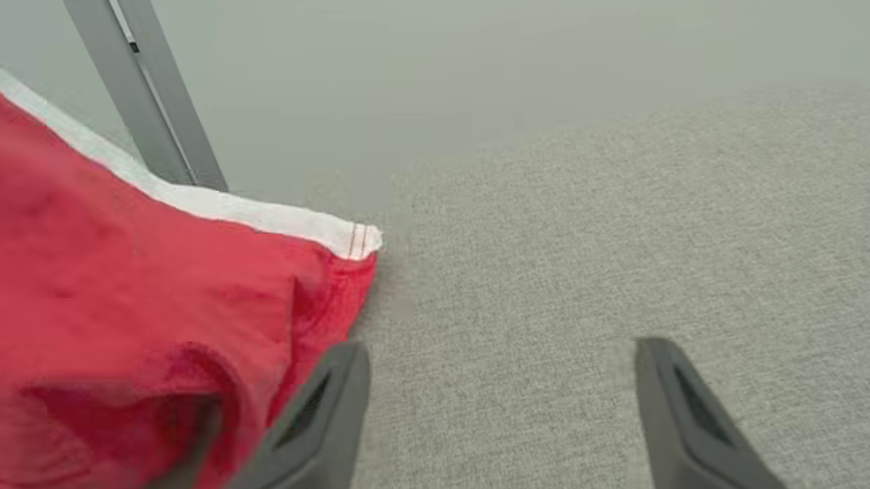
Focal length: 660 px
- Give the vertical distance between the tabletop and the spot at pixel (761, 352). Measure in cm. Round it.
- Its height is 0 cm.
